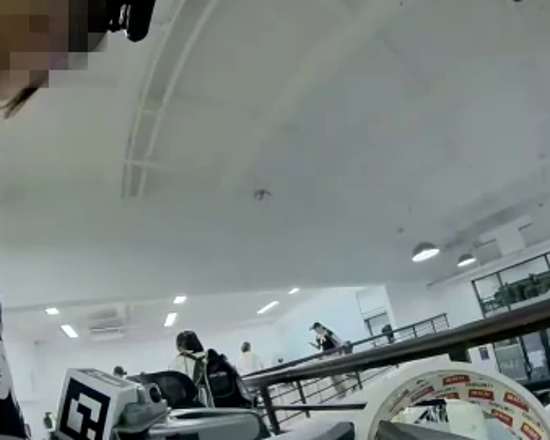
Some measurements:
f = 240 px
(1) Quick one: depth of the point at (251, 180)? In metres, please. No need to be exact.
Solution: 3.62 m
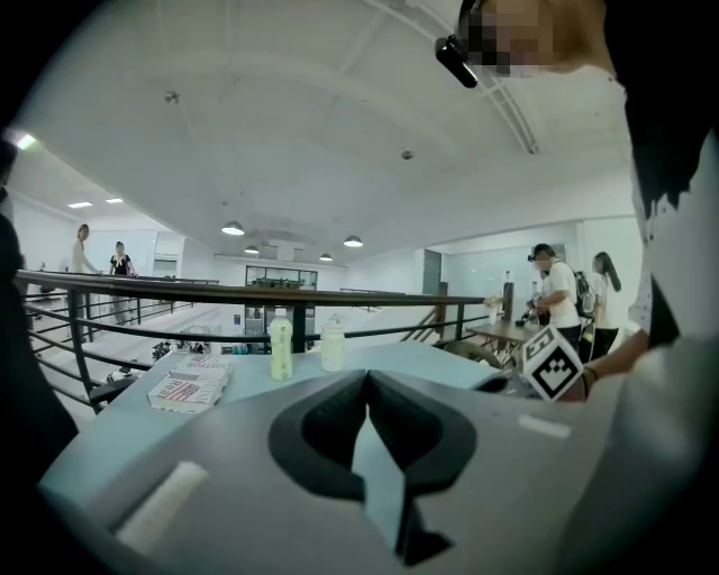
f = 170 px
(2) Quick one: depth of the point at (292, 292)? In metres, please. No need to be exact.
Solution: 0.74 m
